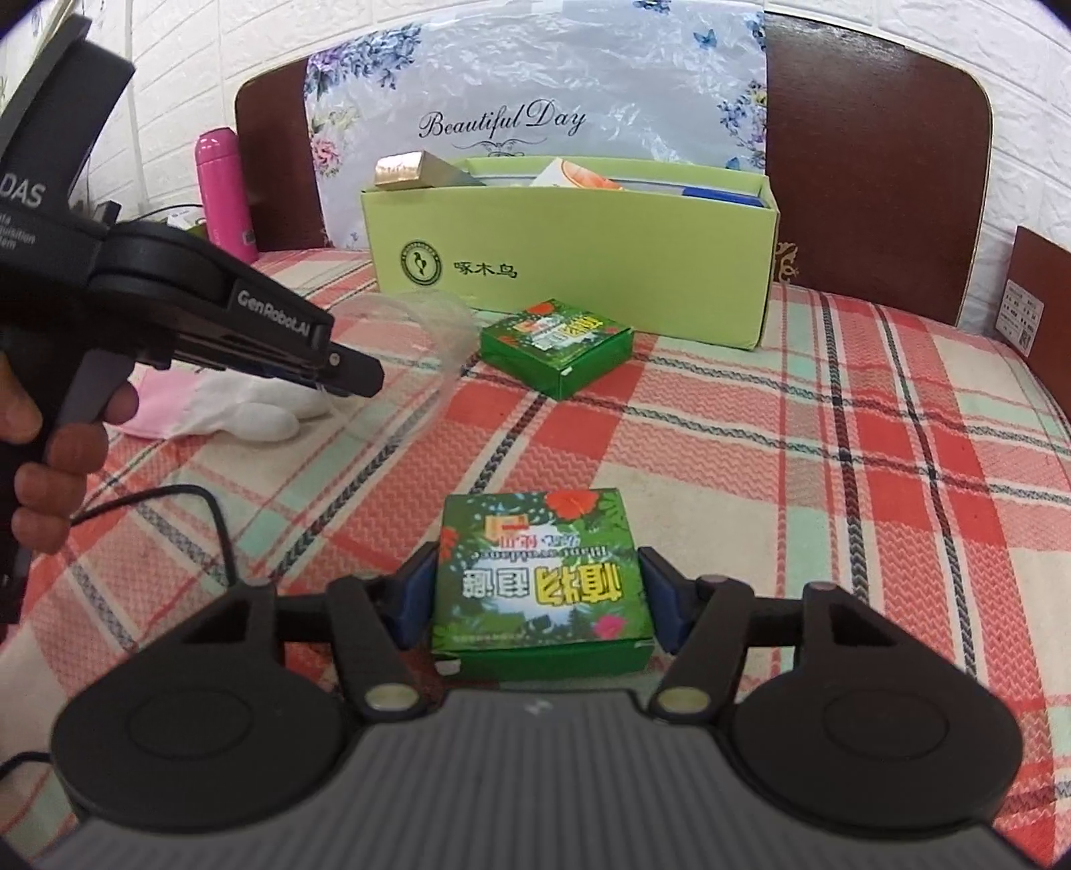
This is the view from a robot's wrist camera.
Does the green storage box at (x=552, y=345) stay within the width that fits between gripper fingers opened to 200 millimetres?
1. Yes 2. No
1.
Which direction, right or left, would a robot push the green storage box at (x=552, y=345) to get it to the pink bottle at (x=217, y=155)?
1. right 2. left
2.
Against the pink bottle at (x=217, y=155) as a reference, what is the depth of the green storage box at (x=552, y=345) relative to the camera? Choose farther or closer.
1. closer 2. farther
1.
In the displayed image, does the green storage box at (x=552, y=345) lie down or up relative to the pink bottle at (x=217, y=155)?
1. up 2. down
2.
